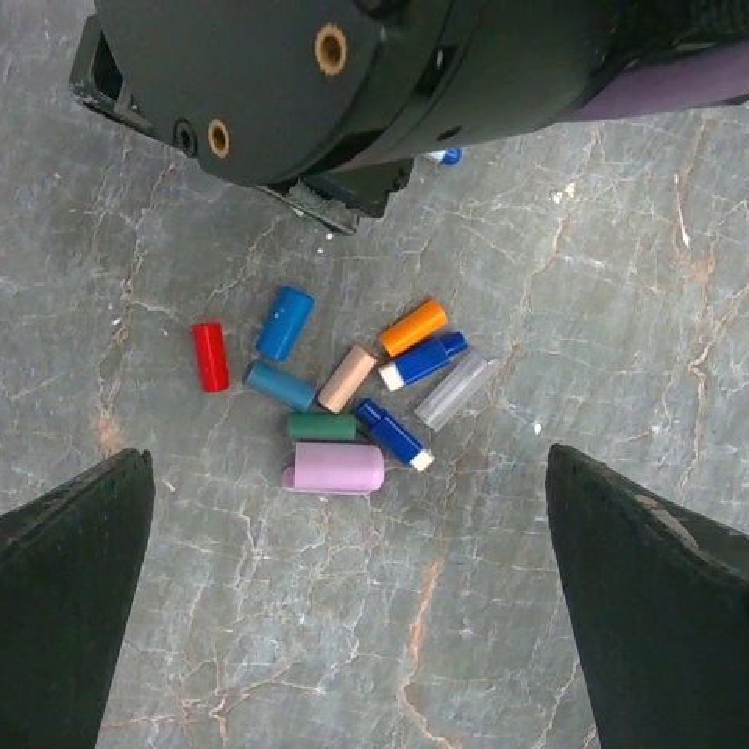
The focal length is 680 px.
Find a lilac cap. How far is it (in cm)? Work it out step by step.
Pixel: (337, 468)
Opposite edges: (292, 467), (384, 470)
Size in pixels = sqrt((384 - 292)^2 + (470 - 467)^2) = 92 px
Physical size: about 4.1 cm
Depth = focal length * physical size / size in pixels = 680 * 4.1 / 92 = 30.3 cm
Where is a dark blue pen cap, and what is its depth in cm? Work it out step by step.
Pixel: (287, 319)
Opposite edges: (268, 358), (300, 290)
Size in pixels = sqrt((300 - 268)^2 + (358 - 290)^2) = 75 px
Physical size: about 3.2 cm
Depth = focal length * physical size / size in pixels = 680 * 3.2 / 75 = 29.0 cm
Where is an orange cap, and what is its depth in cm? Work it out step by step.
Pixel: (425, 320)
Opposite edges: (385, 349), (442, 308)
Size in pixels = sqrt((442 - 385)^2 + (349 - 308)^2) = 70 px
Physical size: about 3.1 cm
Depth = focal length * physical size / size in pixels = 680 * 3.1 / 70 = 30.1 cm
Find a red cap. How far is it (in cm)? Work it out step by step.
Pixel: (209, 342)
Opposite edges: (206, 324), (217, 392)
Size in pixels = sqrt((217 - 206)^2 + (392 - 324)^2) = 69 px
Physical size: about 3.0 cm
Depth = focal length * physical size / size in pixels = 680 * 3.0 / 69 = 29.6 cm
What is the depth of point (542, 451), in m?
0.323
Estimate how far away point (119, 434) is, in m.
0.309
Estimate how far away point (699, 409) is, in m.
0.324
